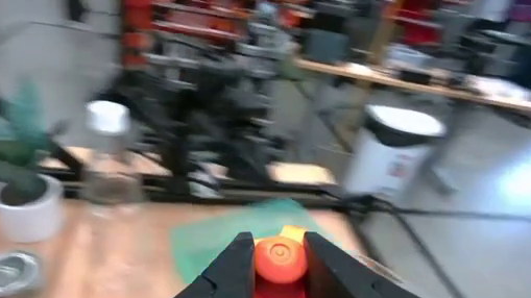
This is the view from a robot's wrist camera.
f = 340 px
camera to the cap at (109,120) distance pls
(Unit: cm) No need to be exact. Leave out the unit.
35

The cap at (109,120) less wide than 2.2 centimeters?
no

